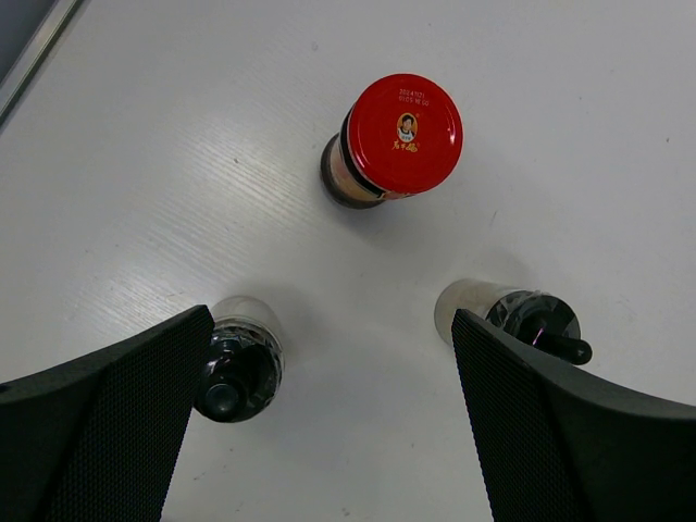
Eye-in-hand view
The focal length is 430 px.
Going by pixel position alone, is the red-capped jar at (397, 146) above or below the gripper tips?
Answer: above
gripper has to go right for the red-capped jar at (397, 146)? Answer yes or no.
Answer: yes
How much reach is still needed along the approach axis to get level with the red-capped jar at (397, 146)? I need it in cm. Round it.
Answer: 12
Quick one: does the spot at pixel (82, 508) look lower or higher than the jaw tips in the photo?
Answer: lower
